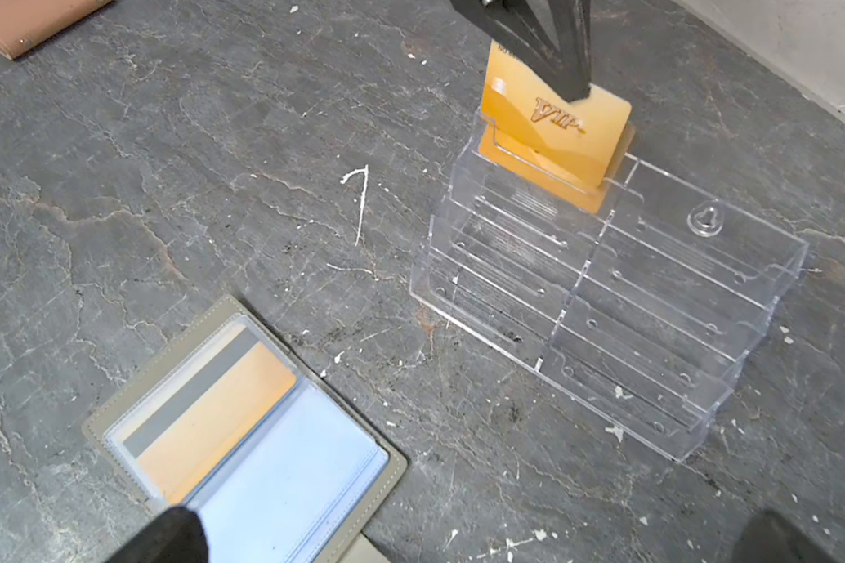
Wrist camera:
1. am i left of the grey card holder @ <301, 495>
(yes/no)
No.
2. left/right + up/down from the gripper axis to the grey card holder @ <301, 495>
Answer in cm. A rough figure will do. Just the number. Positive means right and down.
[-10, +17]
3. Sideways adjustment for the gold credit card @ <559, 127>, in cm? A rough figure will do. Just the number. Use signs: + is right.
+4
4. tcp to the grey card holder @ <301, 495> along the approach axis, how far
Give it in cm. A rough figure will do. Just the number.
14
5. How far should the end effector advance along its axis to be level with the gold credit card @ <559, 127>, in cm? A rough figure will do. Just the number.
23
